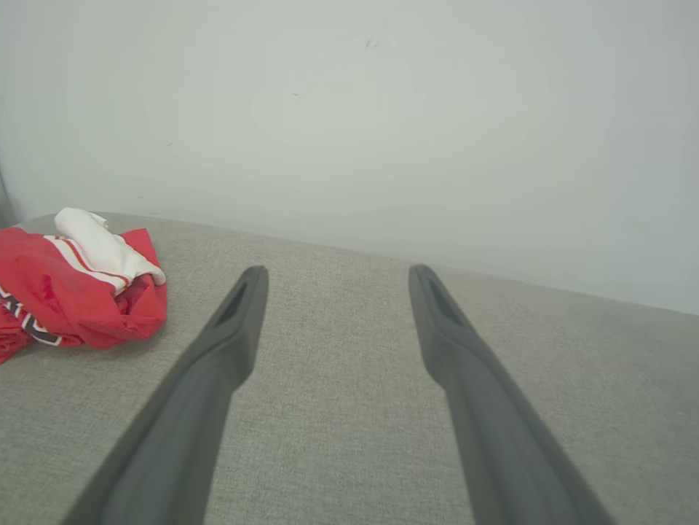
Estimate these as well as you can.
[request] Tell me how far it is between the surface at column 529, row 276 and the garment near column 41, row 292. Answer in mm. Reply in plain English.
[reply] Going straight from the surface at column 529, row 276 to the garment near column 41, row 292 covers 744 mm.
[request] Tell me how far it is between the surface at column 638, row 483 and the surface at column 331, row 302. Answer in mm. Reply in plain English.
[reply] Going straight from the surface at column 638, row 483 to the surface at column 331, row 302 covers 277 mm.
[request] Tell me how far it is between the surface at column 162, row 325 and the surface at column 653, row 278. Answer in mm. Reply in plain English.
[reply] Going straight from the surface at column 162, row 325 to the surface at column 653, row 278 covers 874 mm.
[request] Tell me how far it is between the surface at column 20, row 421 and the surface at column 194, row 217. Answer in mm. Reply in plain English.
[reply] Going straight from the surface at column 20, row 421 to the surface at column 194, row 217 covers 519 mm.
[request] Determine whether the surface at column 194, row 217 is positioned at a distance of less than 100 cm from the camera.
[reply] yes
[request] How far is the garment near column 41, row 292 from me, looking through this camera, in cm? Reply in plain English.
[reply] The garment near column 41, row 292 appears at a camera distance of 23.3 cm.
